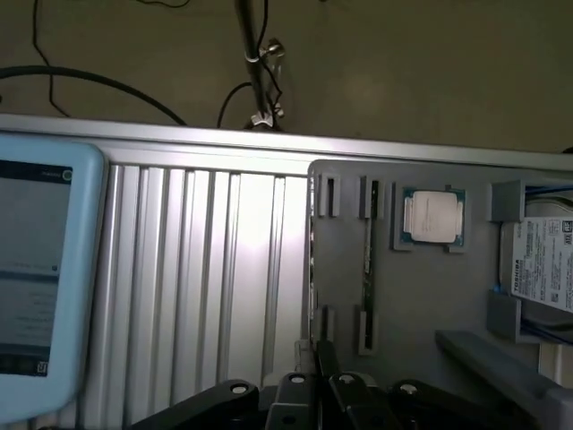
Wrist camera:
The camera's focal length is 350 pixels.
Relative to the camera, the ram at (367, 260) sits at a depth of 29.7 centimeters.
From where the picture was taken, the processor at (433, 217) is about 29.1 centimeters away.
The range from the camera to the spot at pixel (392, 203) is 29.9 centimeters.
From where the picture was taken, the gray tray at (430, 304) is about 30.2 centimeters away.
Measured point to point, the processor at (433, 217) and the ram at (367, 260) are 6.5 centimeters apart.
